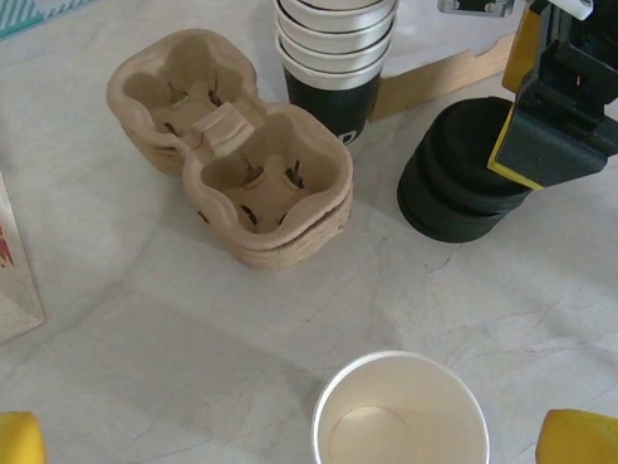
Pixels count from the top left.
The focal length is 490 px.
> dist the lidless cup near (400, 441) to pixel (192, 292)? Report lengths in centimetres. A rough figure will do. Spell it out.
nineteen centimetres
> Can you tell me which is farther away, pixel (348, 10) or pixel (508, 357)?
pixel (508, 357)
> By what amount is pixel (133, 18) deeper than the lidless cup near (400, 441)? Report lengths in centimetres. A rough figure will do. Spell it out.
twenty-one centimetres
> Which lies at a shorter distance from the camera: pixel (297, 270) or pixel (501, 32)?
pixel (297, 270)
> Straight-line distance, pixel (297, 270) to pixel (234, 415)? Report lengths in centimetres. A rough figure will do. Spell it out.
twelve centimetres
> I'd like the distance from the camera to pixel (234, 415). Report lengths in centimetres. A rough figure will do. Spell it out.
thirty-five centimetres
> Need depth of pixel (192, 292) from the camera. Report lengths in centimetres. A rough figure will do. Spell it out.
thirty-nine centimetres
